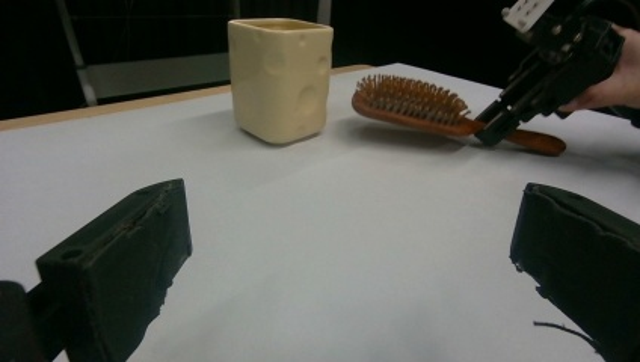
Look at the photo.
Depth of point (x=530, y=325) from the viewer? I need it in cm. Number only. 17.6
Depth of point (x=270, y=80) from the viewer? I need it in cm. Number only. 29.8
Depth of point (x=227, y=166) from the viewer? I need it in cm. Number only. 29.9
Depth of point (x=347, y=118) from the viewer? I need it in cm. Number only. 42.2
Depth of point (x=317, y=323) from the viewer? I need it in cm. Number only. 16.9
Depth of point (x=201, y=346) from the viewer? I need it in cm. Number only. 15.5
